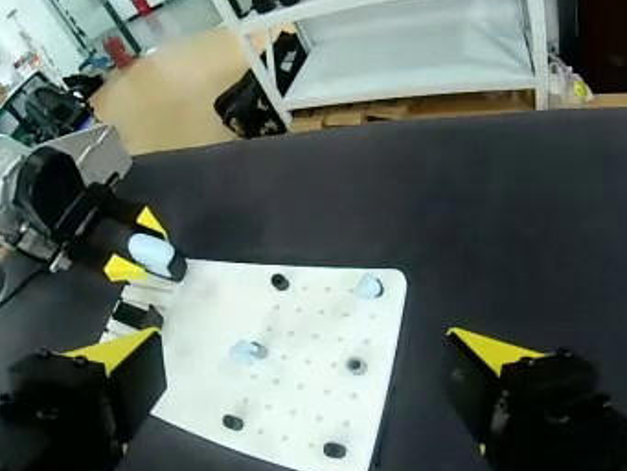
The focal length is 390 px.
The spot at (376, 367) appears at a camera distance of 25.5 cm.
The spot at (547, 304) appears at a camera distance of 23.3 cm.
The range offset of the spot at (56, 68) beyond the spot at (30, 265) is 295.4 cm.
The spot at (423, 63) sits 146.2 cm from the camera.
Of the spot at (567, 403) and the spot at (65, 107), the one nearer the lens is the spot at (567, 403).
